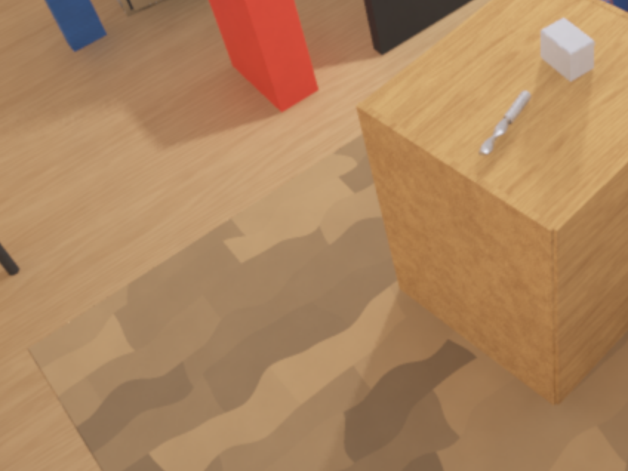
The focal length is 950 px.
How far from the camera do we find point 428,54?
2.955 ft

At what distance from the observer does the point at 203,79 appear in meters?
2.637

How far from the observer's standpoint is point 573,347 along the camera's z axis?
0.917m

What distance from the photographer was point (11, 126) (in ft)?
8.749

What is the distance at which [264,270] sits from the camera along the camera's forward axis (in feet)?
3.828

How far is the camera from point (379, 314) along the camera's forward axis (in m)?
1.093

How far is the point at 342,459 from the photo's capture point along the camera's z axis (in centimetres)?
99.5

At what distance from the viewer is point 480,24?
0.912 m

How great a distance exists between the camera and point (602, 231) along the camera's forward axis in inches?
31.99
